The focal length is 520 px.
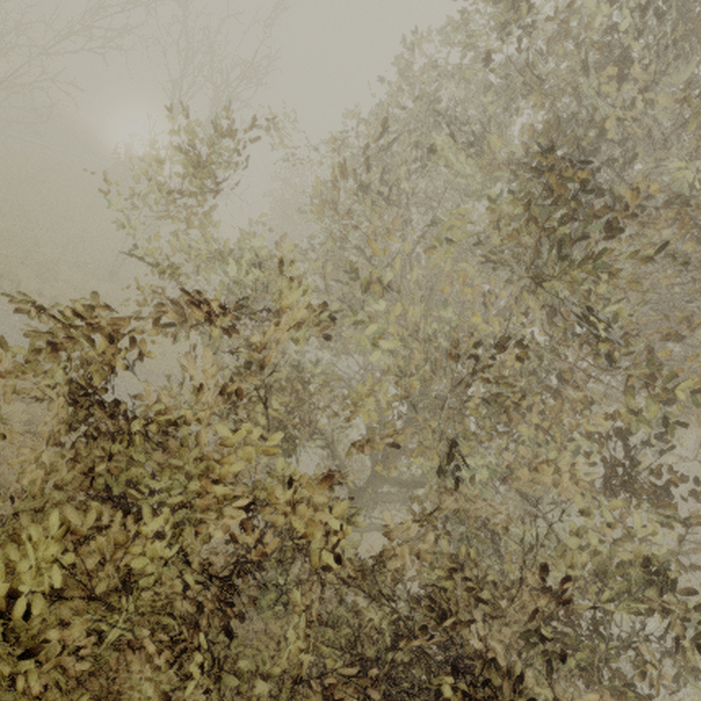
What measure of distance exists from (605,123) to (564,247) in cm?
156

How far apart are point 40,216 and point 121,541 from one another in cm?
1860

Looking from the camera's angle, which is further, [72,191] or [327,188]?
[72,191]

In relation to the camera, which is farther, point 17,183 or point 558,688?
point 17,183

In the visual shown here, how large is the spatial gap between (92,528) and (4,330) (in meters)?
11.2

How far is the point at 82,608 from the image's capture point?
2.36 metres

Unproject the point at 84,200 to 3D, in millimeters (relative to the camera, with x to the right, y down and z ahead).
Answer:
(-11990, -6726, 23150)

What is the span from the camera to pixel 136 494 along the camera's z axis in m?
3.08

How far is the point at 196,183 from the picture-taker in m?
6.43

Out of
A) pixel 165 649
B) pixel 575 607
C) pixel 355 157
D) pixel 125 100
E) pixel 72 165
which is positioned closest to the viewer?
pixel 575 607

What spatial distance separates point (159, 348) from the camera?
1622 centimetres

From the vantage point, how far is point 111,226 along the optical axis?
23790mm

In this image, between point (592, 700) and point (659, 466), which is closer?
point (592, 700)

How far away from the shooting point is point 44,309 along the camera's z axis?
379 centimetres

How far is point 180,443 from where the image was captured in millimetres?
3686

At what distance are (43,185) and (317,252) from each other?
776 inches

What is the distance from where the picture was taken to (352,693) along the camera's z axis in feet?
11.0

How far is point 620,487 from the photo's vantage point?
16.5ft

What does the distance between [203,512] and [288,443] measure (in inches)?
133

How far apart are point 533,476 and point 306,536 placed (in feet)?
7.36

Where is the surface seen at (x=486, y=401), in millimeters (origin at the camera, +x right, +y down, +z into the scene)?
(966, 368, 3795)

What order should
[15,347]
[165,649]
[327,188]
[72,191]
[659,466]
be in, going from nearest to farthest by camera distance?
[15,347], [165,649], [659,466], [327,188], [72,191]
